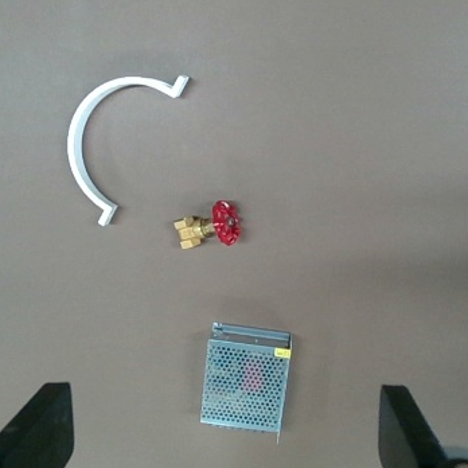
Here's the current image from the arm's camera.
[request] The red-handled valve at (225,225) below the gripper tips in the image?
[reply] no
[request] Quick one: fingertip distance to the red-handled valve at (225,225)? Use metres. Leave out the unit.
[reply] 0.426
